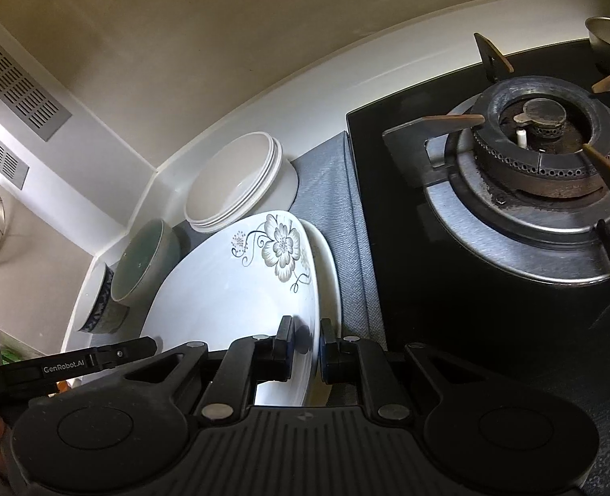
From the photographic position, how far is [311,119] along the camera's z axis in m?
0.379

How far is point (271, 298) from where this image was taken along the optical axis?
0.190m

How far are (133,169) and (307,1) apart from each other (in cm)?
40.1

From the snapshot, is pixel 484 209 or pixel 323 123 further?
pixel 323 123

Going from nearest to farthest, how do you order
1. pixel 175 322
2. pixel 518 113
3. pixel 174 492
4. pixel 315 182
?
pixel 174 492, pixel 518 113, pixel 175 322, pixel 315 182

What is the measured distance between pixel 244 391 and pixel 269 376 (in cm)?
3.1

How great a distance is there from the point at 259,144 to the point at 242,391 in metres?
0.288

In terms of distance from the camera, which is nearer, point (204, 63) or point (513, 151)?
point (513, 151)

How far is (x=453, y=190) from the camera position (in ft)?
0.631

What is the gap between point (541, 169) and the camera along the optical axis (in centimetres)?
12.3

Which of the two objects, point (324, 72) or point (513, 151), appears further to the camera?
point (324, 72)

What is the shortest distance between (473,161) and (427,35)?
255 millimetres

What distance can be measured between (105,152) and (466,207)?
53.2 cm

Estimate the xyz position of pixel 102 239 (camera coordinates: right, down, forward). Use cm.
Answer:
(-36.3, -1.7, 44.8)

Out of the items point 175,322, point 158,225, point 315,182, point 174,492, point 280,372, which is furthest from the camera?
point 158,225

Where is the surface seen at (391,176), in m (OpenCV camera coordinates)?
(0.072, -0.059, 0.236)

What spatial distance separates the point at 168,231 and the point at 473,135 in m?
0.322

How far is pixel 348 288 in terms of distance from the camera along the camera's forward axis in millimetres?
174

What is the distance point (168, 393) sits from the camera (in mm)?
58

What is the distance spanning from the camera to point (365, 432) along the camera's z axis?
50 millimetres

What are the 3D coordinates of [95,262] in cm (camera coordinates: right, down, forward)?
(-40.7, 2.5, 47.6)

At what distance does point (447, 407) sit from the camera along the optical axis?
0.174 feet

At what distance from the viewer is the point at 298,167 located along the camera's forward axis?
12.42 inches
